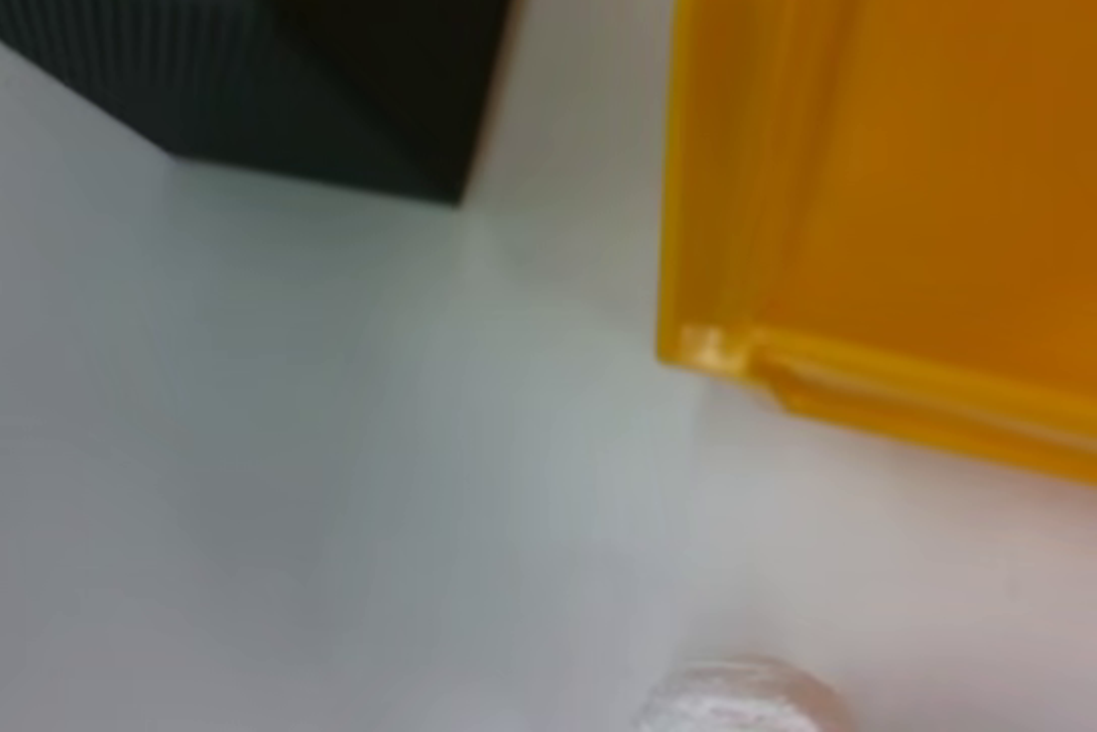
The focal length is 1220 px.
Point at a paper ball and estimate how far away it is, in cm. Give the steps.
Pixel: (739, 702)
Endpoints: (652, 694), (837, 694)
Apparent span = 837 - 652 = 185 px
Real span ≈ 3.3 cm
Depth = focal length * real span / apparent span = 1220 * 3.3 / 185 = 21.8 cm
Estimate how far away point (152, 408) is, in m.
0.27
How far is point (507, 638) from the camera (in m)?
0.24
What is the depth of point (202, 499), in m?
0.26
